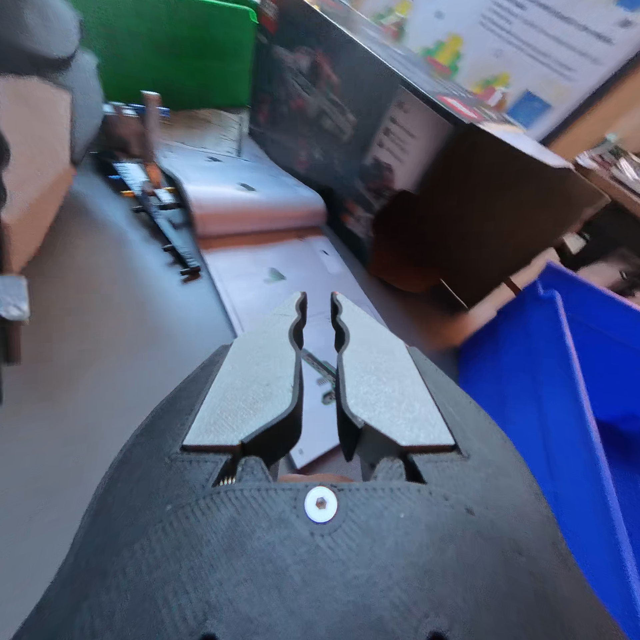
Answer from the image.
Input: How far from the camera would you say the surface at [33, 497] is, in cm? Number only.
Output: 12.6
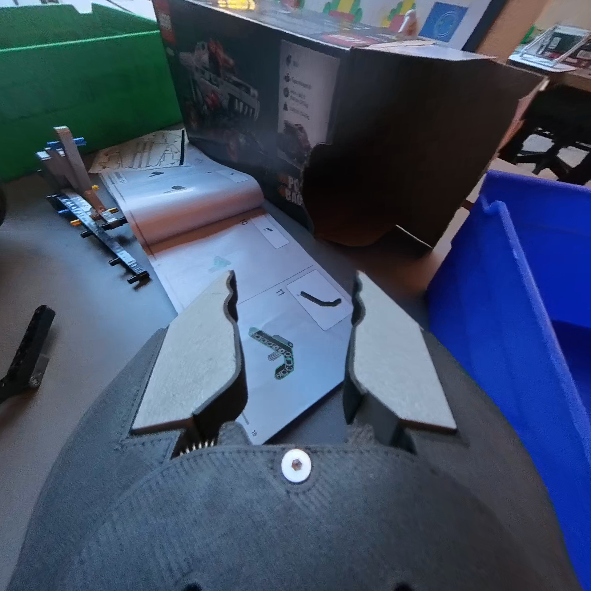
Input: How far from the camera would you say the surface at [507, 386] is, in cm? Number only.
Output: 10.1
